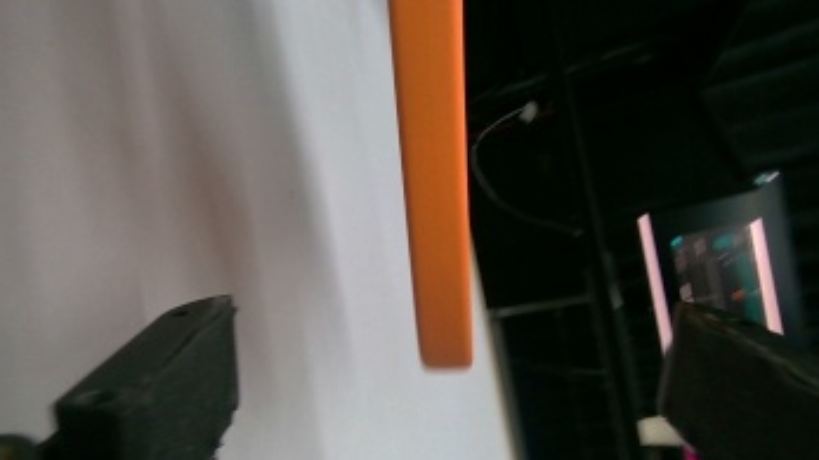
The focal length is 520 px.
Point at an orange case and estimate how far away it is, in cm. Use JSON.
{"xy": [428, 53], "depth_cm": 8.3}
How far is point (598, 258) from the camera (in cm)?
109.5
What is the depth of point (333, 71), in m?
0.268
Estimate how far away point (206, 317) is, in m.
0.080
